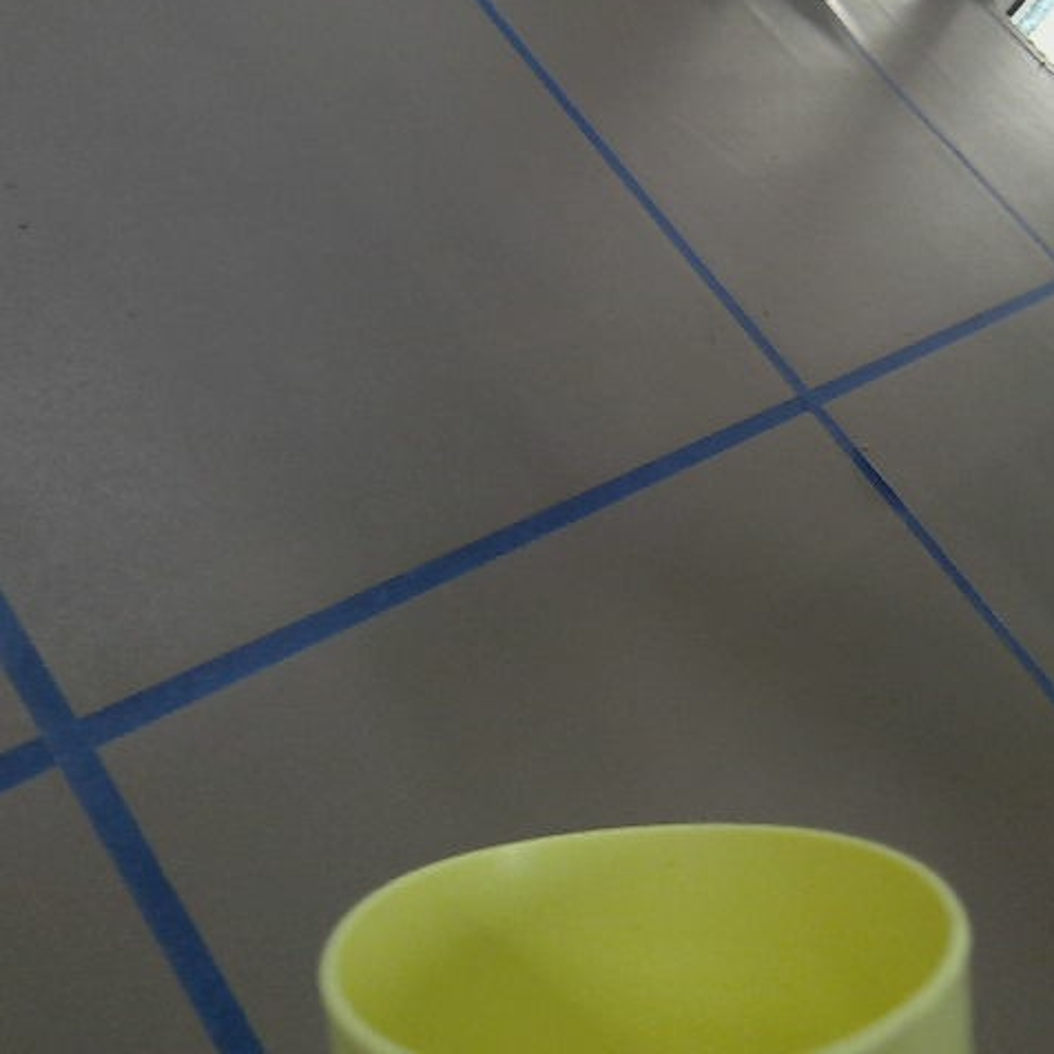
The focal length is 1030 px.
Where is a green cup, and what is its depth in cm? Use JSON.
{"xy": [652, 937], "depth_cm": 17.1}
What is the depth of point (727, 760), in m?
0.388
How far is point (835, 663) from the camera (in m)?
0.445
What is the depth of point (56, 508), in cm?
31.9
